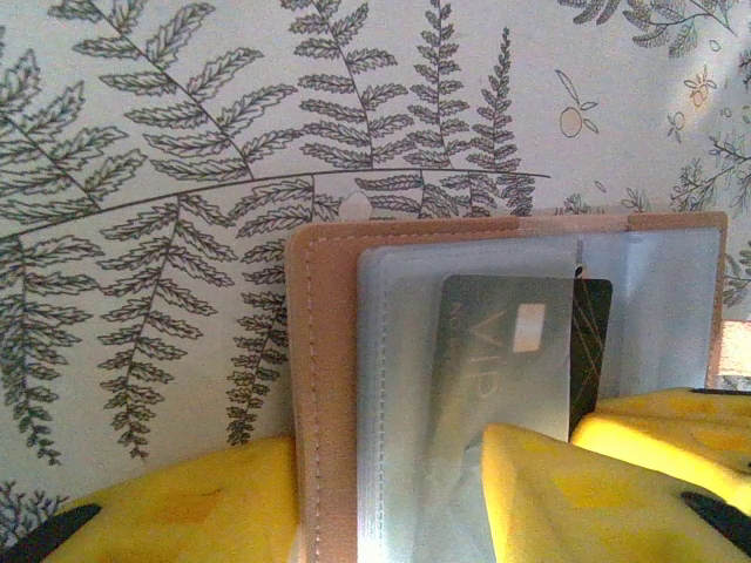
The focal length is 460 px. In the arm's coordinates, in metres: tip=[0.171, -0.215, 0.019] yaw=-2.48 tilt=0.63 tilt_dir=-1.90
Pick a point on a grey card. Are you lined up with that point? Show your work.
Grey card: at (498, 340)
Spot straight below the gripper: (388, 449)
Offset right in the picture: about 0.025 m
Offset up in the picture: about 0.020 m
Picture right, in the arm's axes = (cos(yaw), sin(yaw)) = (cos(-2.48), sin(-2.48)) = (-0.789, -0.614)
Picture up, in the arm's axes = (-sin(yaw), cos(yaw)) = (0.614, -0.789)
Move = offset right * picture right + offset up * picture up = 0.025 * (-0.789, -0.614) + 0.020 * (0.614, -0.789) = (-0.007, -0.031) m
New position = tip + move = (0.171, -0.215) + (-0.007, -0.031) = (0.164, -0.246) m
Length of the move = sqrt((-0.007)^2 + (-0.031)^2) = 0.032 m
Lined up (within 0.02 m)? 0.032 >= 0.02, so no
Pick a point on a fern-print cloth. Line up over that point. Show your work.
Fern-print cloth: at (153, 235)
Spot straight below the gripper: (388, 449)
Offset right in the picture: about -0.040 m
Offset up in the picture: about 0.044 m
Picture right, in the arm's axes = (cos(yaw), sin(yaw)) = (cos(-2.48), sin(-2.48)) = (-0.789, -0.614)
Picture up, in the arm's axes = (-sin(yaw), cos(yaw)) = (0.614, -0.789)
Move = offset right * picture right + offset up * picture up = -0.040 * (-0.789, -0.614) + 0.044 * (0.614, -0.789) = (0.059, -0.010) m
New position = tip + move = (0.171, -0.215) + (0.059, -0.010) = (0.230, -0.225) m
Length of the move = sqrt(0.059^2 + (-0.010)^2) = 0.060 m
Already lined up (within 0.02 m)? 0.060 >= 0.02, so no
